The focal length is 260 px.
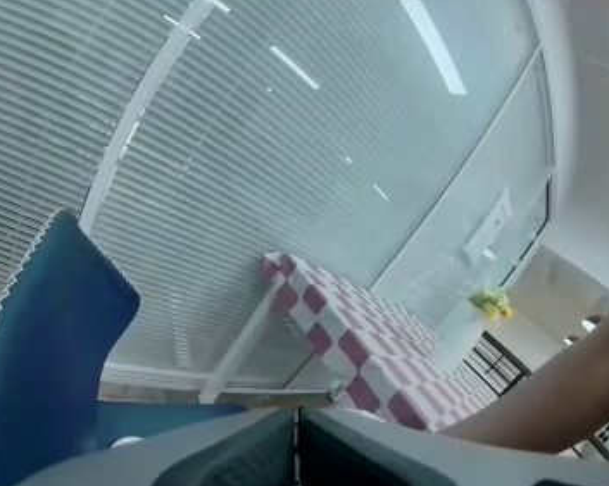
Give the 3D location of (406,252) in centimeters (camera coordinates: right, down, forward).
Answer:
(49.7, 3.9, 122.4)

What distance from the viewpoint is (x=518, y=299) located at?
3461 mm

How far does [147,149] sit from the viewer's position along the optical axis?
22.59 inches

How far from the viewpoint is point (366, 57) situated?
2.347ft

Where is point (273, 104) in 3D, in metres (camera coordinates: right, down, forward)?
(-0.082, -0.377, 0.670)

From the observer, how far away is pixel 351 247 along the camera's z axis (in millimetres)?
1044

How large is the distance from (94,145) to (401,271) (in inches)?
51.84

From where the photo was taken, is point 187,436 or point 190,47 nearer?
point 187,436

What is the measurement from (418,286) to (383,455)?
1.544m

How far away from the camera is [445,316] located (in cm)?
193.0

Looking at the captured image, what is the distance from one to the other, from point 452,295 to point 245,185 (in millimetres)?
1750

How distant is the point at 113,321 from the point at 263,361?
0.989m

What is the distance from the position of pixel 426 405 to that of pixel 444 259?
118.4 cm

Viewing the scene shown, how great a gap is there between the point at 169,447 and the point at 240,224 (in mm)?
751

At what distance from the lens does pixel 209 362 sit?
98.8 centimetres

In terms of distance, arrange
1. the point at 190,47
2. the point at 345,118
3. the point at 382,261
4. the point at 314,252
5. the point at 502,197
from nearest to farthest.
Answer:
the point at 190,47 < the point at 345,118 < the point at 314,252 < the point at 382,261 < the point at 502,197

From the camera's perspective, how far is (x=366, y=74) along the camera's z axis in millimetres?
744

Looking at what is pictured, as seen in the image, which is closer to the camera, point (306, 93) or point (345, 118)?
point (306, 93)

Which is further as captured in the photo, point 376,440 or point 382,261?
point 382,261

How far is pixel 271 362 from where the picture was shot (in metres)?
1.211

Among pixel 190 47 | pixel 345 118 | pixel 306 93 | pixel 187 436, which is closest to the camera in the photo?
pixel 187 436

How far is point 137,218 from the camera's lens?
2.062ft

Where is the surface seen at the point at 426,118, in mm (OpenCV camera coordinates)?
(467, -492, 922)
